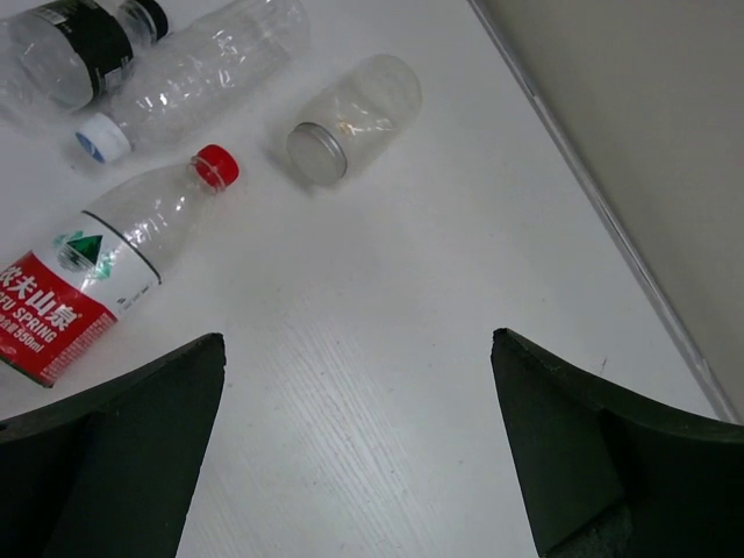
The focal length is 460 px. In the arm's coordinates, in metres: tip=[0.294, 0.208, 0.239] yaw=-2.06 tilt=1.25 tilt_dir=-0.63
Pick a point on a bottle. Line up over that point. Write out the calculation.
Bottle: pixel (81, 279)
Going straight down, the gripper lands at: (249, 402)
Error right in the image ≈ -0.110 m
Error up in the image ≈ 0.060 m
Image right, in the arm's axes = (cos(yaw), sin(yaw)) = (cos(-2.06), sin(-2.06)) = (-0.470, -0.883)
Image up, in the arm's axes = (-sin(yaw), cos(yaw)) = (0.883, -0.470)
Move = error right × image right + error up × image up = -0.110 × (-0.470, -0.883) + 0.060 × (0.883, -0.470) = (0.105, 0.069) m
Goal = tip + move = (0.294, 0.208) + (0.105, 0.069) = (0.399, 0.277) m
Distance to move = √(0.105² + 0.069²) = 0.126 m
Lined up already (within 0.02 m)? 0.126 ≥ 0.02, so no
